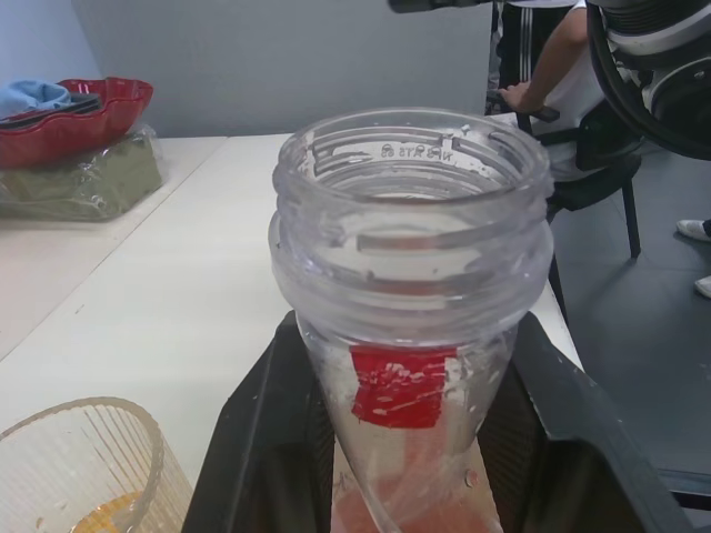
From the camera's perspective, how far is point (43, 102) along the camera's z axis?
0.507m

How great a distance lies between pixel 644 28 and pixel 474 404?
24.1 centimetres

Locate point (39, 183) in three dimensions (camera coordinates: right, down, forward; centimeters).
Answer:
(-32.0, -8.1, 44.2)

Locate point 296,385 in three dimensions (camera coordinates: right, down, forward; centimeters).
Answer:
(-0.8, 1.7, 6.3)

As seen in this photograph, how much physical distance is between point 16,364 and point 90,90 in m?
0.425

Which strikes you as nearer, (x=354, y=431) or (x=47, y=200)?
(x=354, y=431)

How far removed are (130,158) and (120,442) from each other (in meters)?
0.412

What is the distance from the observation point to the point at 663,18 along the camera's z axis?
208 mm

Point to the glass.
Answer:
(79,479)

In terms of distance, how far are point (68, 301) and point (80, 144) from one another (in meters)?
0.188

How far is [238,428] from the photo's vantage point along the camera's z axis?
0.059m

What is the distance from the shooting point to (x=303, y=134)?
0.070 meters

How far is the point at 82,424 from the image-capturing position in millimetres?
157

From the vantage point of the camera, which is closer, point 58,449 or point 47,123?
point 58,449

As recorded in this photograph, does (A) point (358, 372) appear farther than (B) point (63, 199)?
No

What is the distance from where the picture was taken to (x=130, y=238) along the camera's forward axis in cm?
43.3

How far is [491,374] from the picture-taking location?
6.3cm

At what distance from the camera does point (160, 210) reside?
0.481 metres
